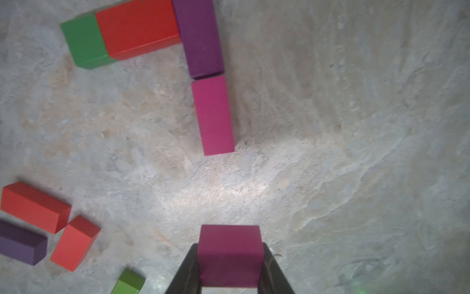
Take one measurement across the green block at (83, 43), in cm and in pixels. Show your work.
Physical size ≈ 3.0 cm
Endpoints: (69, 50), (102, 36)
Size in the image = √((102 − 69)² + (50 − 36)²) = 36 px
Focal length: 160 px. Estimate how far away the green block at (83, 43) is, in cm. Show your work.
Depth = focal length × physical size / size in the image = 160 × 3.0 / 36 = 13.3 cm
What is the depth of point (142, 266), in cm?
21.2
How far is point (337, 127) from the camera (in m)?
0.155
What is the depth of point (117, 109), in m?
0.162
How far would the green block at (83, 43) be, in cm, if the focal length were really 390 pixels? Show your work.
Depth = focal length × physical size / size in the image = 390 × 3.0 / 36 = 32.5 cm
